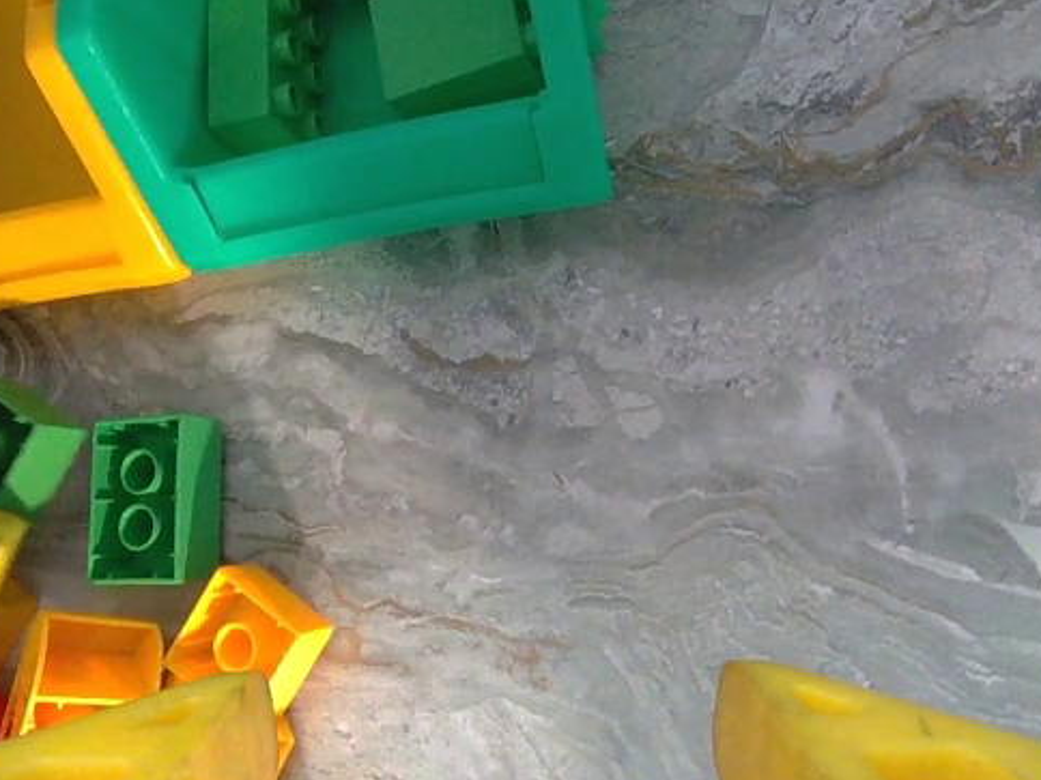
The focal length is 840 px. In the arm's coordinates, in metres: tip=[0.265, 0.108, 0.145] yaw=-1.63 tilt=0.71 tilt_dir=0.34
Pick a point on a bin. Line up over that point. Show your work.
Bin: at (366, 192)
Where the gripper would land: (656, 621)
Error right in the picture ≈ -0.061 m
Error up in the picture ≈ 0.109 m
Picture right, in the arm's axes = (cos(yaw), sin(yaw)) = (cos(-1.63), sin(-1.63)) = (-0.059, -0.998)
Picture up, in the arm's axes = (-sin(yaw), cos(yaw)) = (0.998, -0.059)
Move = error right × picture right + error up × picture up = -0.061 × (-0.059, -0.998) + 0.109 × (0.998, -0.059) = (0.112, 0.054) m
Target = tip + move = (0.265, 0.108) + (0.112, 0.054) = (0.377, 0.162) m
Distance to move = √(0.112² + 0.054²) = 0.124 m
Lined up before the move (within 0.02 m)? 0.124 ≥ 0.02, so no
